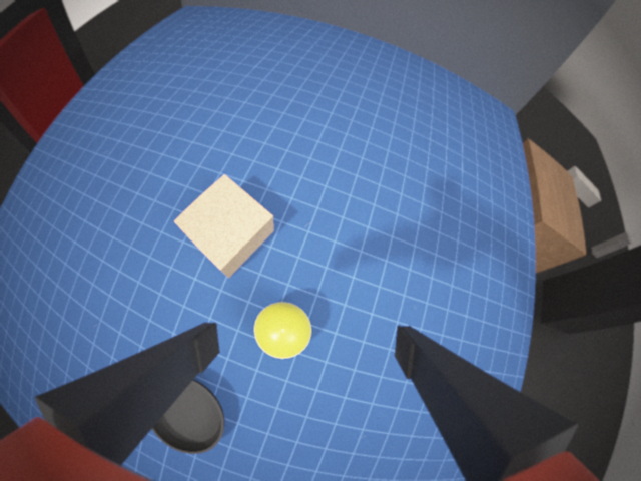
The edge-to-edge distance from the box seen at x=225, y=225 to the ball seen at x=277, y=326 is 5.4 centimeters.
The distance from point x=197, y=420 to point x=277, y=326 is 15.0 centimeters.
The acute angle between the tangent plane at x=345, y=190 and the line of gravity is 90 degrees.
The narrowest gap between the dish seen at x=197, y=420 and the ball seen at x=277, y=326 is 7.3 centimeters.
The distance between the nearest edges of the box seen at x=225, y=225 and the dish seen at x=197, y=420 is 11.5 centimeters.
